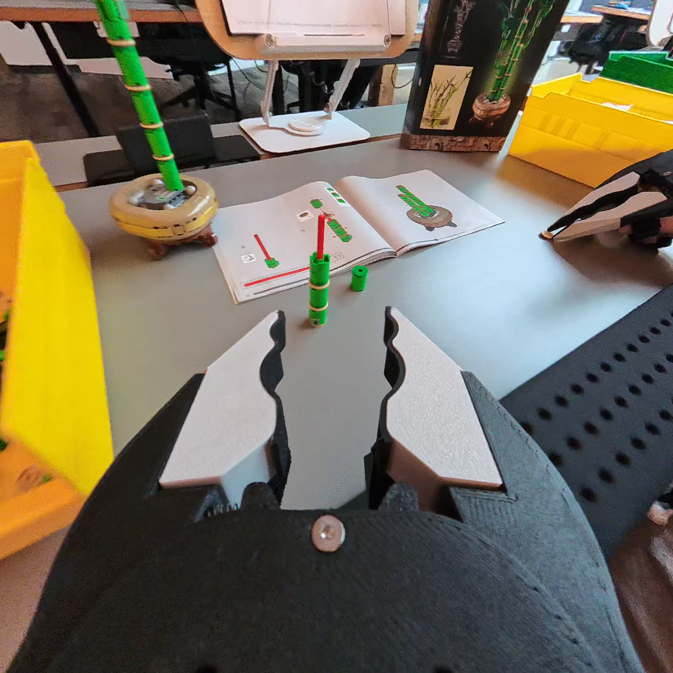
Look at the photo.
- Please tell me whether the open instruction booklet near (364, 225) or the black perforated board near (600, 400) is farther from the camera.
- the open instruction booklet
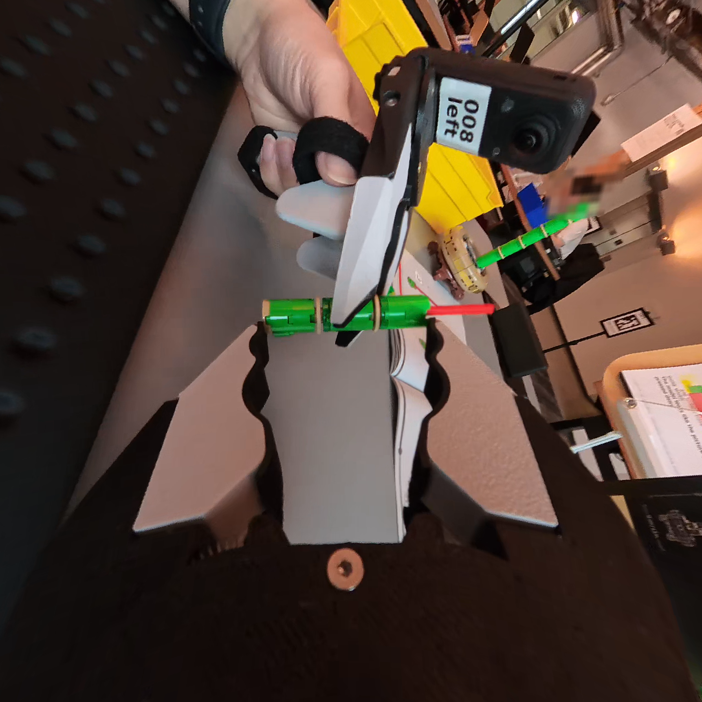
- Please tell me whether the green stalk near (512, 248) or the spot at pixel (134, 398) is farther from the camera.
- the green stalk near (512, 248)
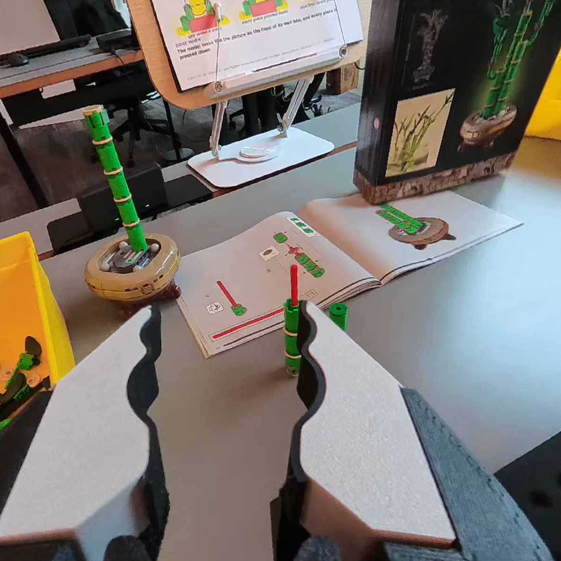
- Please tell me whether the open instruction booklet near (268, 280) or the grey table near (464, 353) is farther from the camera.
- the open instruction booklet
